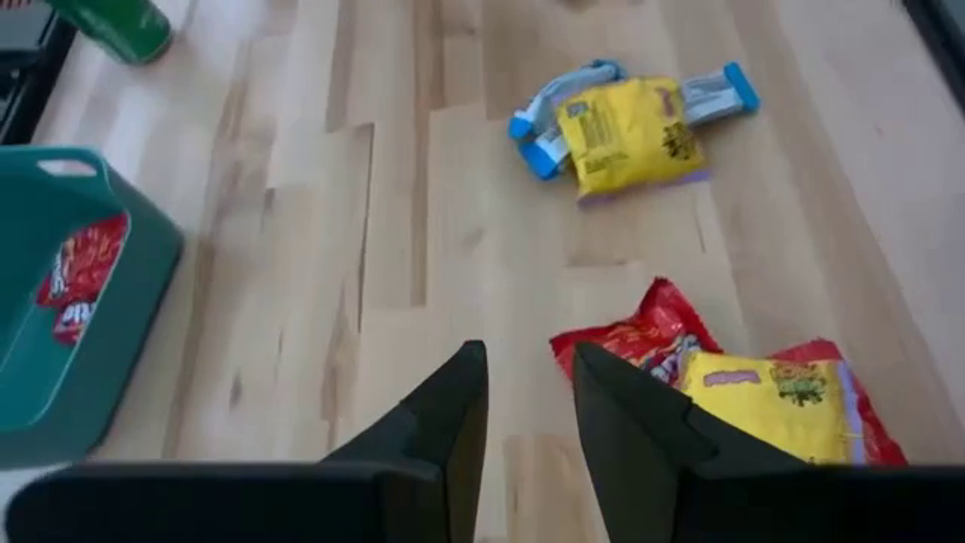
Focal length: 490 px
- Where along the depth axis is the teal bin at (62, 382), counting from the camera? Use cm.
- ~28.0 centimeters.
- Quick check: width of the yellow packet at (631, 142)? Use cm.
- ~6.8 centimeters.
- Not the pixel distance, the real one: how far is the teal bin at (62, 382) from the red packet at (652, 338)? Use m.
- ~0.333 meters.
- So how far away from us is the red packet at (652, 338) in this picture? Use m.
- ~0.248 meters.
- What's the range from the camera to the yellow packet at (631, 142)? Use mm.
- ~284 millimeters.
